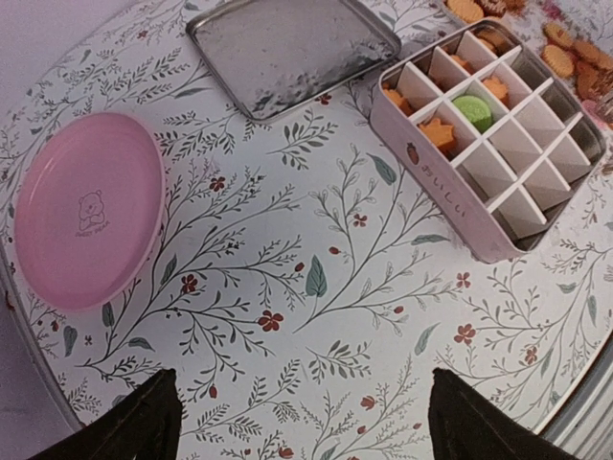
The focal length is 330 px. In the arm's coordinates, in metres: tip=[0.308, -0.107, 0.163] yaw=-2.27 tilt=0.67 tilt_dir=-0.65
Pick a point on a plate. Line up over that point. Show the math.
Plate: pixel (90, 203)
Where the gripper would land: (312, 336)
Offset right in the image ≈ -0.219 m
Offset up in the image ≈ 0.113 m
Image right, in the arm's axes = (cos(yaw), sin(yaw)) = (cos(-2.27), sin(-2.27)) = (-0.644, -0.765)
Image up, in the arm's axes = (-sin(yaw), cos(yaw)) = (0.765, -0.644)
Move = offset right × image right + offset up × image up = -0.219 × (-0.644, -0.765) + 0.113 × (0.765, -0.644) = (0.227, 0.095) m
Target = tip + move = (0.308, -0.107) + (0.227, 0.095) = (0.535, -0.012) m
Length of the move = √(0.227² + 0.095²) = 0.246 m
Lined up before the move (within 0.02 m)? 0.246 ≥ 0.02, so no
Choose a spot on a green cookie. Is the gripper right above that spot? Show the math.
Green cookie: pixel (473, 107)
Where the gripper would land: (312, 336)
Offset right in the image ≈ 0.141 m
Offset up in the image ≈ 0.183 m
Image right, in the arm's axes = (cos(yaw), sin(yaw)) = (cos(-2.27), sin(-2.27)) = (-0.644, -0.765)
Image up, in the arm's axes = (-sin(yaw), cos(yaw)) = (0.765, -0.644)
Move = offset right × image right + offset up × image up = 0.141 × (-0.644, -0.765) + 0.183 × (0.765, -0.644) = (0.049, -0.226) m
Target = tip + move = (0.308, -0.107) + (0.049, -0.226) = (0.357, -0.333) m
Length of the move = √(0.049² + (-0.226)²) = 0.231 m
Lined up (within 0.02 m)? 0.231 ≥ 0.02, so no
